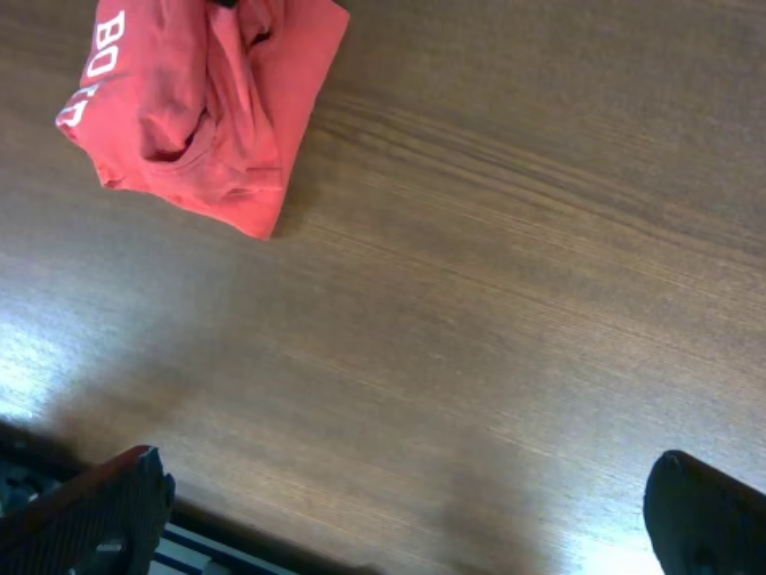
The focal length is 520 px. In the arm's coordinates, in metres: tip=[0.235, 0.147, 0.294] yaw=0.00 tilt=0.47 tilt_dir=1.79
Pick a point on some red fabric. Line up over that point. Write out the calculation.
Red fabric: at (184, 114)
Where the gripper would land: (451, 343)
Error right in the image ≈ -0.187 m
Error up in the image ≈ 0.162 m
Image right, in the arm's axes = (cos(yaw), sin(yaw)) = (cos(0.00), sin(0.00)) = (1.000, 0.000)
Image up, in the arm's axes = (-sin(yaw), cos(yaw)) = (0.000, 1.000)
Move = error right · image right + error up · image up = -0.187 · (1.000, 0.000) + 0.162 · (0.000, 1.000) = (-0.187, 0.162) m
Target = tip + move = (0.235, 0.147) + (-0.187, 0.162) = (0.048, 0.309) m
Distance to move = √((-0.187)² + 0.162²) = 0.247 m
Lined up to begin with (within 0.02 m)? 0.247 ≥ 0.02, so no
